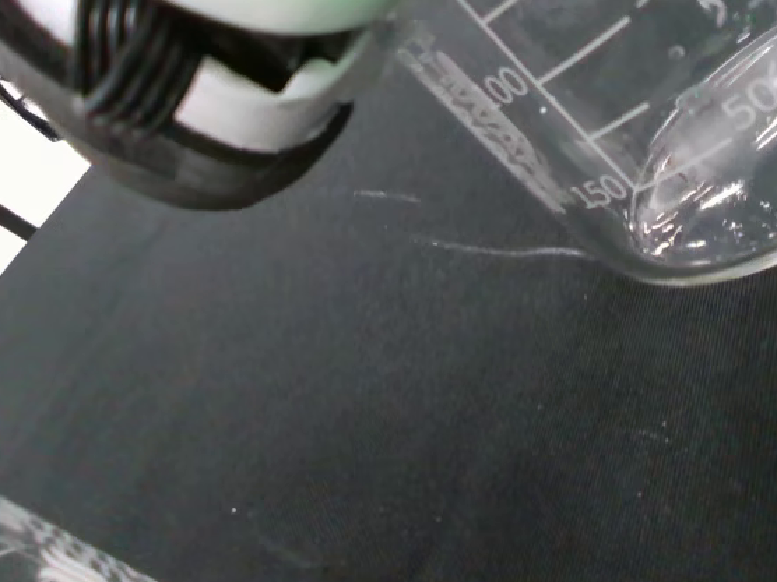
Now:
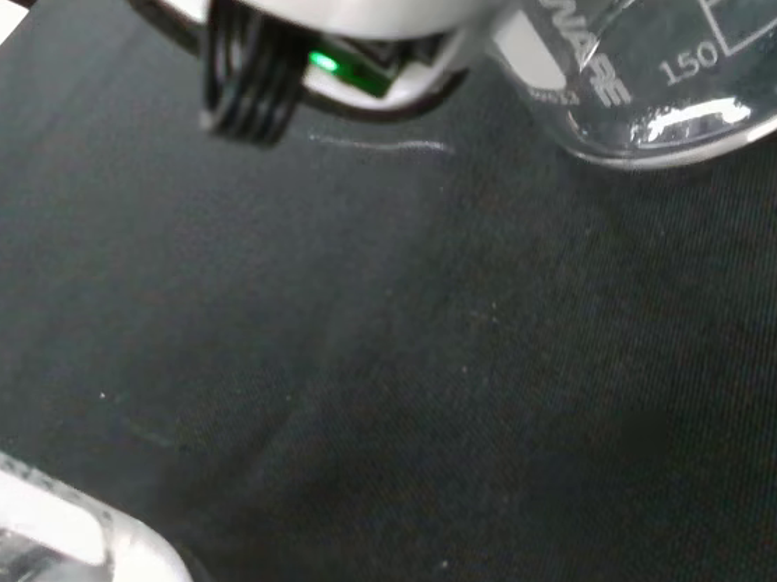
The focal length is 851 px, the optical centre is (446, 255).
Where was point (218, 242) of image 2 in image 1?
[344, 349]
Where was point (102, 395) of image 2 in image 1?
[233, 510]
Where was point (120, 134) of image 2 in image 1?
[231, 239]
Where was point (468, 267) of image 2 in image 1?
[628, 381]
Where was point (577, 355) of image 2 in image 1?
[773, 483]
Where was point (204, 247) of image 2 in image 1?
[330, 355]
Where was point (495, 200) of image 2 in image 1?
[649, 309]
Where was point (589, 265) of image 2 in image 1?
[771, 383]
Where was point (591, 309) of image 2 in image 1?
out of view
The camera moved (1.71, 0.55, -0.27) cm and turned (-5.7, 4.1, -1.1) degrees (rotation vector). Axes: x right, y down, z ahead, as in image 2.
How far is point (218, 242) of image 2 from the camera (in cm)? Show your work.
Match in image 1: (344, 349)
Lens distortion: small
Corrected for the turn = (344, 349) rotated by (5.7, -4.1, 1.1) degrees = (281, 262)
Disparity in x = 281 - 218 = 63 px
Pixels from centre = 281 - 446 = -165 px
Depth = (focal length * move right - pixels from centre * move ahead) / disparity = (851 * 1.71 - (-165) * (-0.27)) / 63 = (1455.21 - 44.55) / 63 = 1410.66 / 63 = 22.4 cm
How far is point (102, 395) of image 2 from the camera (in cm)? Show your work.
Match in image 1: (233, 510)
Lens distortion: small
Corrected for the turn = (233, 510) rotated by (5.7, -4.1, 1.1) degrees = (169, 420)
Disparity in x = 169 - 102 = 67 px
Pixels from centre = 169 - 446 = -277 px
Depth = (focal length * move right - pixels from centre * move ahead) / disparity = (851 * 1.71 - (-277) * (-0.27)) / 67 = (1455.21 - 74.79) / 67 = 1380.42 / 67 = 20.6 cm
